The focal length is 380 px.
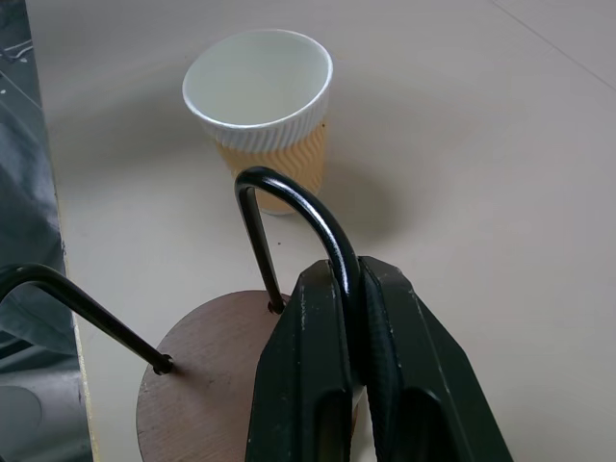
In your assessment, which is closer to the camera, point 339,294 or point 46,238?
point 339,294

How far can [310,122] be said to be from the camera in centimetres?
17.9

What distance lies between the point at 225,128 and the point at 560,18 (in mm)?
310

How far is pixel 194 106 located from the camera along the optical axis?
0.601ft

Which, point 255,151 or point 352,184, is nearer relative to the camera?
point 255,151

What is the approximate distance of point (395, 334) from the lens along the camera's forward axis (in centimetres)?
6.5

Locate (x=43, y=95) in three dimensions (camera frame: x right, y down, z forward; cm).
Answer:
(-21.9, -11.3, 31.6)

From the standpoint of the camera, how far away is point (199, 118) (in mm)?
181

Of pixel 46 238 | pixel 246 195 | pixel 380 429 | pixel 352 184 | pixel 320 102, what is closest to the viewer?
pixel 380 429

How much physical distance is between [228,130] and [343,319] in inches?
5.06

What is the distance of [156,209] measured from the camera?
25.1 centimetres

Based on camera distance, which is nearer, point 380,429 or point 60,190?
point 380,429

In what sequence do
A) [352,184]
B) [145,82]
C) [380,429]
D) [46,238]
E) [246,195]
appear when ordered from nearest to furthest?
[380,429]
[246,195]
[352,184]
[145,82]
[46,238]

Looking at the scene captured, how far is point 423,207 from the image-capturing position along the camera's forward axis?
237 millimetres

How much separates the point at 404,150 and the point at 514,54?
0.133 meters

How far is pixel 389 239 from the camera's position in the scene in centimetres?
22.8

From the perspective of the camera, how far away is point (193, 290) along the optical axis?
0.210 metres

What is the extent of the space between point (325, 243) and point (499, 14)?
1.117ft

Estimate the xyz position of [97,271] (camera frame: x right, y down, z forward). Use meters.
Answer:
(-0.126, 0.026, 0.231)

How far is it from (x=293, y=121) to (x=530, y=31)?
10.18 inches

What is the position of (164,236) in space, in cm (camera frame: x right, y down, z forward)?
(-8.8, 0.4, 23.9)

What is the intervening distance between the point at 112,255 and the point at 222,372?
0.122m

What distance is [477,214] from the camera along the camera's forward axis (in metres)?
0.231
